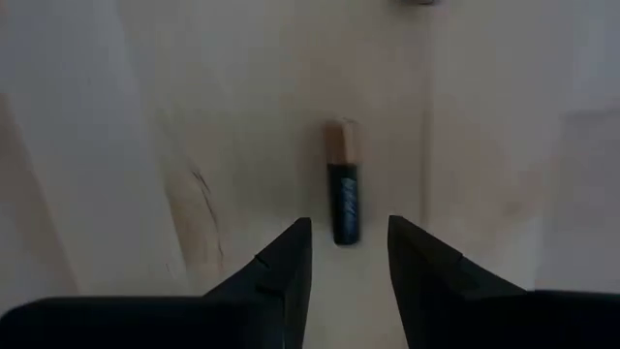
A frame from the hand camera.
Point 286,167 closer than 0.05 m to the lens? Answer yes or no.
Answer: No.
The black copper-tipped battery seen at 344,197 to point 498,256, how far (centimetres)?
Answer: 7.1 cm.
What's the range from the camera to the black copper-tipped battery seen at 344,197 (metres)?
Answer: 0.108 m.
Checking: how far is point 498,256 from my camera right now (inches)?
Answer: 4.9 in.
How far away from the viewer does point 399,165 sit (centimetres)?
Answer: 11.1 cm.
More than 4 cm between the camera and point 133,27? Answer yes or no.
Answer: Yes.
